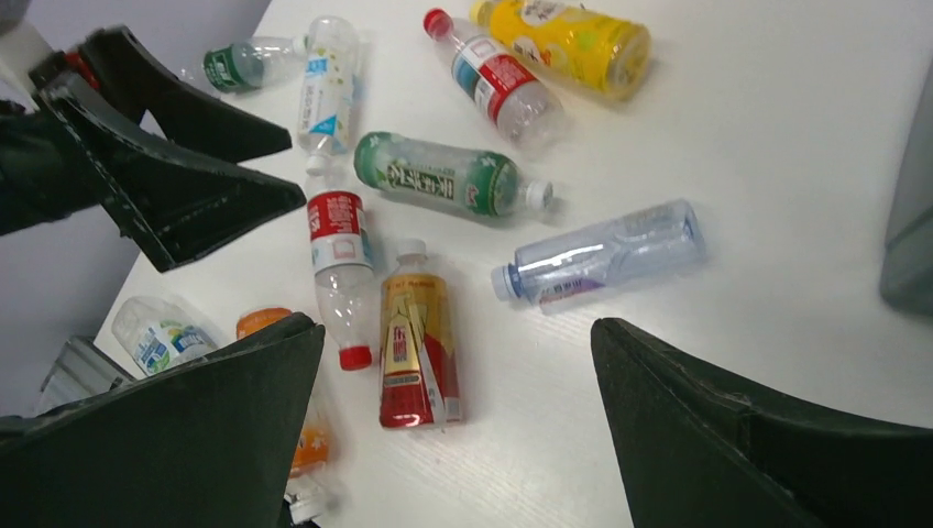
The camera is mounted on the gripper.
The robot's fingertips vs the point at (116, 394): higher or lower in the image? higher
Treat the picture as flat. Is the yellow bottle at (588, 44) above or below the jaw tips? above
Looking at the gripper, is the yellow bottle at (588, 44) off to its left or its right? right
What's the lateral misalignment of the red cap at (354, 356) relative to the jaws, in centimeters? left 10.5
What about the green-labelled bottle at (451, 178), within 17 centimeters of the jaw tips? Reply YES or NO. NO
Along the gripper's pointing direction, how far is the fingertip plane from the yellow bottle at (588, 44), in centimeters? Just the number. 35.4
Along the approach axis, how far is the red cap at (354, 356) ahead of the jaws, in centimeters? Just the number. 14.8
